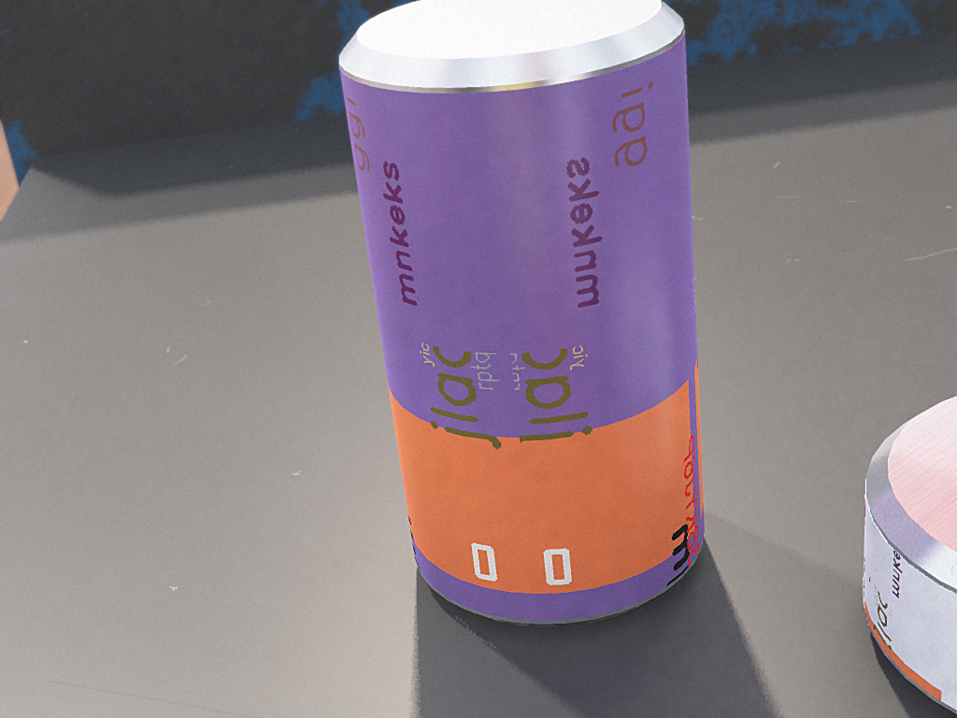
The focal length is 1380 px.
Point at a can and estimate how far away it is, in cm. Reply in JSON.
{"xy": [535, 295], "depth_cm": 25.2}
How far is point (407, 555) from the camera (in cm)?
32.0
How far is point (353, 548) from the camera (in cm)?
32.5
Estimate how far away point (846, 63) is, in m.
0.641
